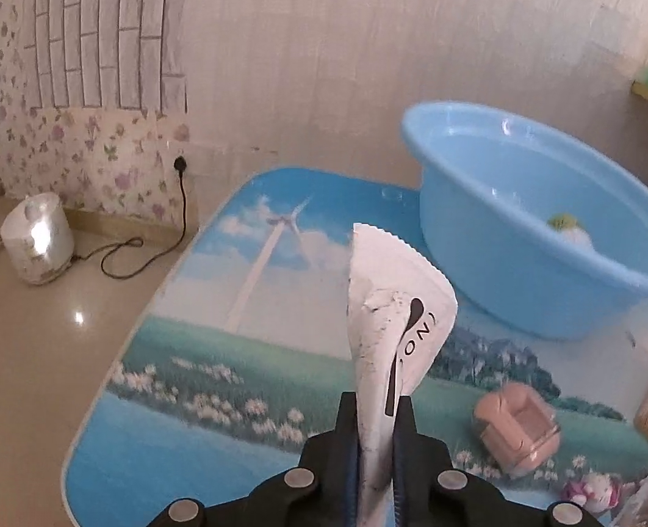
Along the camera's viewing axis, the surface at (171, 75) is 29 inches out.
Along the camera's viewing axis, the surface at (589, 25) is 17 inches out.
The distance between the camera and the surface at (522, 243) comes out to 7 inches.
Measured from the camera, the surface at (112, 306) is 36 inches away.
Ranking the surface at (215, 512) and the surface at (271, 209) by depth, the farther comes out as the surface at (271, 209).
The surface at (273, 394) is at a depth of 7 inches.
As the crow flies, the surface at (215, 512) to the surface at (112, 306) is 40 inches.
